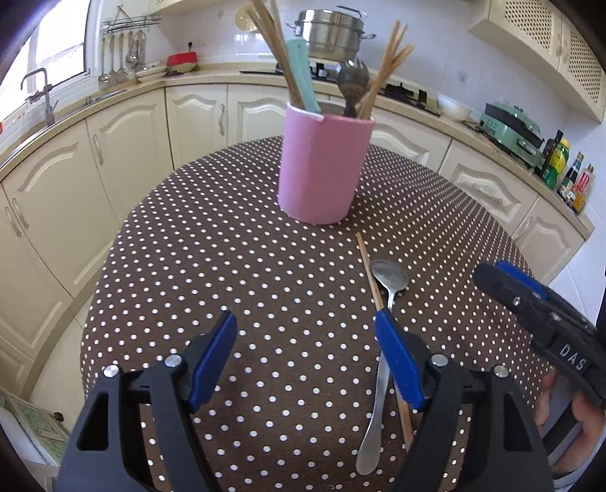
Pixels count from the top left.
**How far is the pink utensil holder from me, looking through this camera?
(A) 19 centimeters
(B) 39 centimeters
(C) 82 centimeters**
(A) 19 centimeters

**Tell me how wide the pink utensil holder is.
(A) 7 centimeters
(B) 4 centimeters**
(A) 7 centimeters

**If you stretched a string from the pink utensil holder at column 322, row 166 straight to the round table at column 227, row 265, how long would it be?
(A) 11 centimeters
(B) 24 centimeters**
(A) 11 centimeters

